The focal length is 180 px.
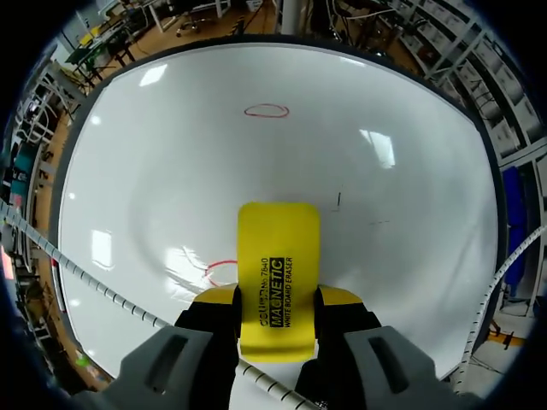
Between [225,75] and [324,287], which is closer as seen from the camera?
[324,287]

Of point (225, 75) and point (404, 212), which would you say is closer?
point (404, 212)

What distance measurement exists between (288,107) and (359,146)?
0.273ft

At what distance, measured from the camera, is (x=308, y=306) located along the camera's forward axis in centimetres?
8.7

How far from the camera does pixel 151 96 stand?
16.8 centimetres

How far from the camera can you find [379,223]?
150 millimetres

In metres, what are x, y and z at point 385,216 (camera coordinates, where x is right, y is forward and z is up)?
(0.104, 0.151, -0.007)

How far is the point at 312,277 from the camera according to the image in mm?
91

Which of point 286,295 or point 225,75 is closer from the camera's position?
point 286,295

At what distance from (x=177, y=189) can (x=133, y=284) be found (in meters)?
0.115

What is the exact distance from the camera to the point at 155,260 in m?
0.138

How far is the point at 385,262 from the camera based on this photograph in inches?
5.67

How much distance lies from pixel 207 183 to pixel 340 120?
0.148 m

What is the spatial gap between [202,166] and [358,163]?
0.483ft

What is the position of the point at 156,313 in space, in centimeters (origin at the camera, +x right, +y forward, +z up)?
(-12.3, 12.9, -10.6)

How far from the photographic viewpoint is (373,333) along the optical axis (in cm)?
4.9

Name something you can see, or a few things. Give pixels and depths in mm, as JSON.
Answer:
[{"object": "whiteboard", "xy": [154, 170], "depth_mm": 152}, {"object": "yellow eraser", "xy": [279, 248], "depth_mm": 93}]

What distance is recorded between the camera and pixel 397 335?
0.145 ft
